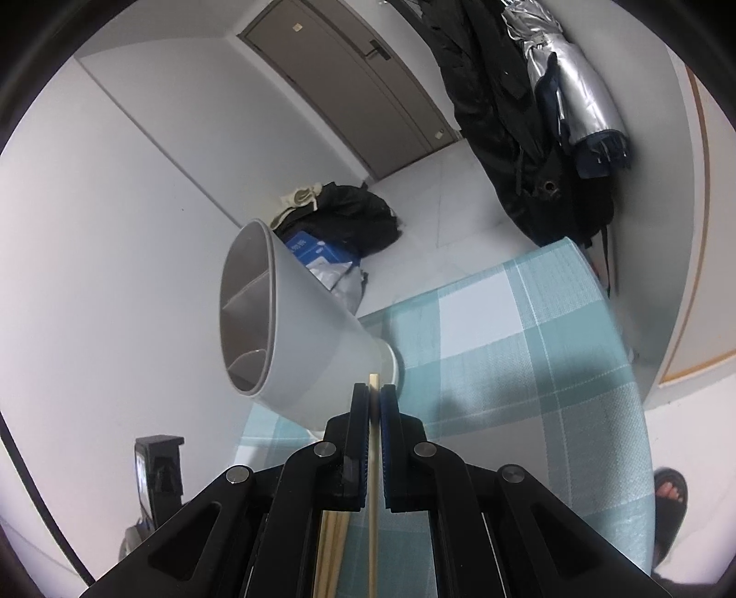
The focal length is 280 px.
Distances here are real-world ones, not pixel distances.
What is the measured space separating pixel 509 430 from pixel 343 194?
4.112ft

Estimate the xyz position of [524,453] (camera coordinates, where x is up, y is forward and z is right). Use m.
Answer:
(-0.082, 0.143, 0.091)

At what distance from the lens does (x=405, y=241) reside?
4.369 ft

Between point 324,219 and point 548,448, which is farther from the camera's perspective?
point 324,219

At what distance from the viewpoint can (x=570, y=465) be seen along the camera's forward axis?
0.118 meters

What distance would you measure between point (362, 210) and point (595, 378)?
124.6cm

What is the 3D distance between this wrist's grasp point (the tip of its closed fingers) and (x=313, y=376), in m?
0.072

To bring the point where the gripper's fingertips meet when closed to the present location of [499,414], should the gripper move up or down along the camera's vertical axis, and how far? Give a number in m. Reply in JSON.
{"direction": "down", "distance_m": 0.028}

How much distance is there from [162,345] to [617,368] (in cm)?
117.3

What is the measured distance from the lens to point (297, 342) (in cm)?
17.5

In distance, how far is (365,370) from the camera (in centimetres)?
21.7

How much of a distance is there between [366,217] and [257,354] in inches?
46.58

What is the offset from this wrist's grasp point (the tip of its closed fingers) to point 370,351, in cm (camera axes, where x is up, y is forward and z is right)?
(1.1, 10.0, -0.5)

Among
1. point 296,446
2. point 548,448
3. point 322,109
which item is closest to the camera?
point 548,448

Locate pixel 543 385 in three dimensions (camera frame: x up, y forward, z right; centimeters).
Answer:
(-4.4, 16.2, 11.2)

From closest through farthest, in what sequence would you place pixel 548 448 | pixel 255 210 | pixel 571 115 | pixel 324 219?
pixel 548 448 < pixel 571 115 < pixel 324 219 < pixel 255 210

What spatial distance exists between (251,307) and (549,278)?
9.82 inches

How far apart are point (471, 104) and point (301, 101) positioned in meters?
2.332

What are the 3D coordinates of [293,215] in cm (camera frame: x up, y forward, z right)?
(48.5, 122.7, -38.6)

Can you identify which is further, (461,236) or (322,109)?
(322,109)

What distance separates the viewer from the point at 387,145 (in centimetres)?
209.1

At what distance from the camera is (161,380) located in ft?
2.599

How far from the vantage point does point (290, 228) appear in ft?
4.056

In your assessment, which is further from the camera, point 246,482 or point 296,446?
point 296,446

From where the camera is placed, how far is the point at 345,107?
6.083 ft

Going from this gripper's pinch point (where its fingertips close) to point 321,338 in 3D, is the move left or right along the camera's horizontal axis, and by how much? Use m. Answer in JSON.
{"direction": "left", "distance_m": 0.038}

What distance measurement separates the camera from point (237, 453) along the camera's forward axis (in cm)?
32.7
